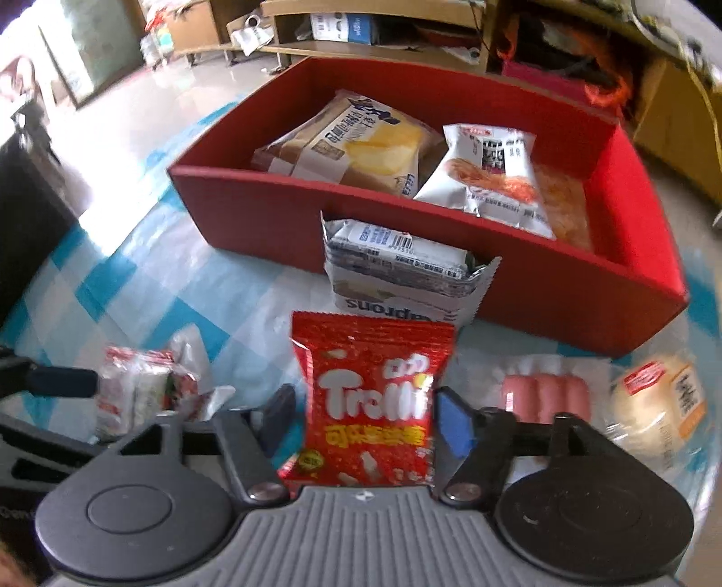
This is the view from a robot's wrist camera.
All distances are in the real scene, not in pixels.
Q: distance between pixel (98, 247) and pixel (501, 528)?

32.9 cm

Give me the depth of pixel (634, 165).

16.0 cm

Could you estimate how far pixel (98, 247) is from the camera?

22.5 cm

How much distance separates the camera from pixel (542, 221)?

13.7 cm

